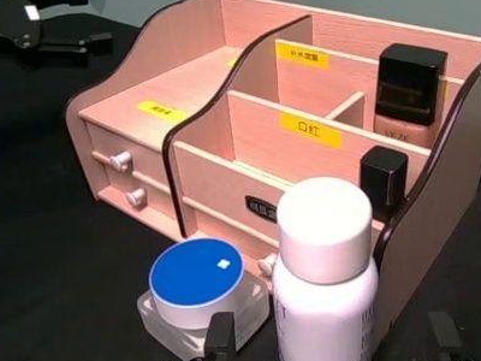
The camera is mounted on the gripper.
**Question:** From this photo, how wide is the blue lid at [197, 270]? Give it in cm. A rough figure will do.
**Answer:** 5

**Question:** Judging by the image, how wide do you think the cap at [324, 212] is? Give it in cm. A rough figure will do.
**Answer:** 3

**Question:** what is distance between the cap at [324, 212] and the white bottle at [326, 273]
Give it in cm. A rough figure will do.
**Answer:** 2

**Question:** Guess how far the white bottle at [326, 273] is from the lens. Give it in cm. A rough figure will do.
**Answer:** 17

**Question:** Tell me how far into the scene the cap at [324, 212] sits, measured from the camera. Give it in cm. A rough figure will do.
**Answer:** 17

